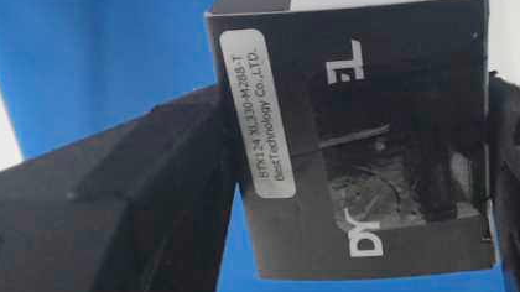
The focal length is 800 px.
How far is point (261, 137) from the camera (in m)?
0.147
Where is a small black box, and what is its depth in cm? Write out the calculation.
Pixel: (347, 22)
Edge pixels: (229, 108), (486, 88)
Size in pixels = sqrt((486 - 229)^2 + (108 - 88)^2) = 258 px
Physical size: about 4.5 cm
Distance = focal length * physical size / size in pixels = 800 * 4.5 / 258 = 14.0 cm
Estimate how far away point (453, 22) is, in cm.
13.2
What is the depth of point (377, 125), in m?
0.143
